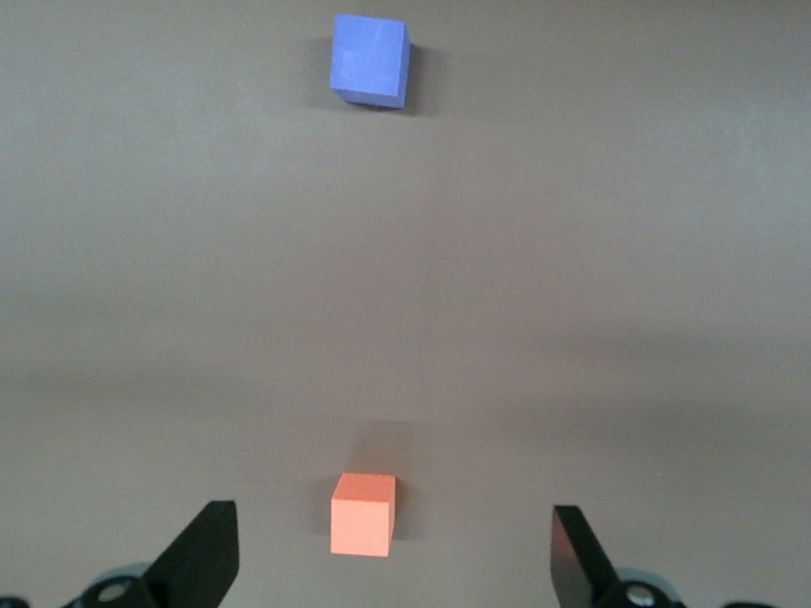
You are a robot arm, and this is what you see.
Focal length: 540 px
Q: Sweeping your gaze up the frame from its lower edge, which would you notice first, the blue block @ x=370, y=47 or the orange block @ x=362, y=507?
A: the orange block
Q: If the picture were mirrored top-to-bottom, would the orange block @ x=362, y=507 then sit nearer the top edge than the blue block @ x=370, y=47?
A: yes
